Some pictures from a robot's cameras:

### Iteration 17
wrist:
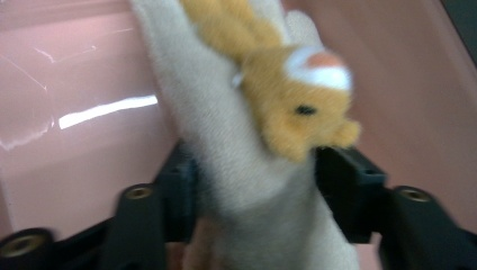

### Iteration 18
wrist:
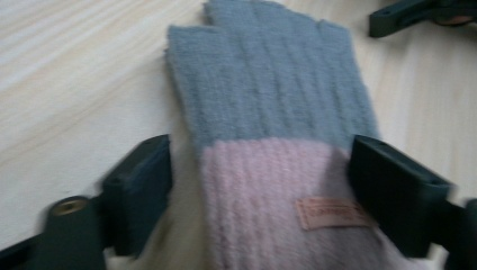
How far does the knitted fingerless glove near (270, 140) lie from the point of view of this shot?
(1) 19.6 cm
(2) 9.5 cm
2
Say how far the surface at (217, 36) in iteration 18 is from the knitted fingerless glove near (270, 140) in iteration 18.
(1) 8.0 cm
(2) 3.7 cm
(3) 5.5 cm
3
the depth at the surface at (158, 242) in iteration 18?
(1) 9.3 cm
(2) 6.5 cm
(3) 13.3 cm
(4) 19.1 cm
1
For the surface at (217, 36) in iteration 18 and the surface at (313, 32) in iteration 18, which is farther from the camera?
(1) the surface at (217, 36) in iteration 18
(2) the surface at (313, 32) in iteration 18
2
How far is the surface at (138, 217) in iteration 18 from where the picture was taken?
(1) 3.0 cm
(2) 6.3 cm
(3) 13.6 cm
2
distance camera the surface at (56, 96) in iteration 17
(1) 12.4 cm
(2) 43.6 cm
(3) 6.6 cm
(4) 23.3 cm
1
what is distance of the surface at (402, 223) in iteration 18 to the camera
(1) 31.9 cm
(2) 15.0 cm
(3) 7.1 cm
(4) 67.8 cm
3
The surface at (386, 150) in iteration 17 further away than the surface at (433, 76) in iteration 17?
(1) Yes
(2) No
1
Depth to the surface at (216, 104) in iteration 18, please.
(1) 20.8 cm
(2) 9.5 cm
2
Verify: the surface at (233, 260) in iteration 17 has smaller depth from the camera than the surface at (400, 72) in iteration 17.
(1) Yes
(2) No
1
